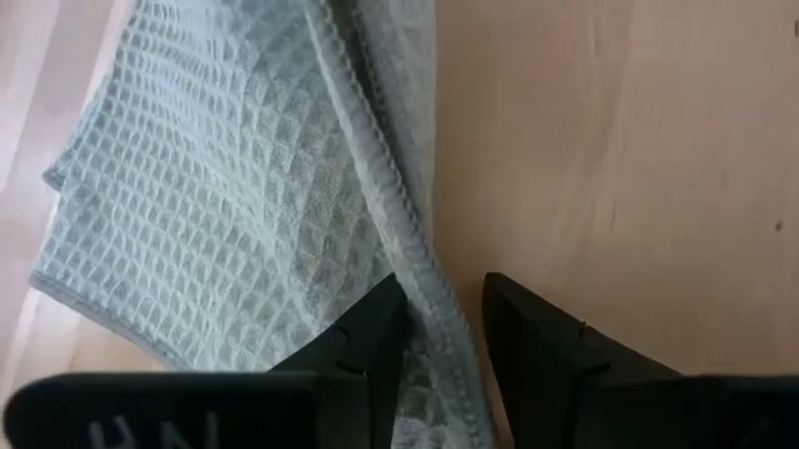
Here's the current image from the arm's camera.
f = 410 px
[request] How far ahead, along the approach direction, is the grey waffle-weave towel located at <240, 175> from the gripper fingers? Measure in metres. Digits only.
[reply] 0.034
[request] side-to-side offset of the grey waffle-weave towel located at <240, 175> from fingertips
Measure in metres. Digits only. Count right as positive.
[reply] -0.064
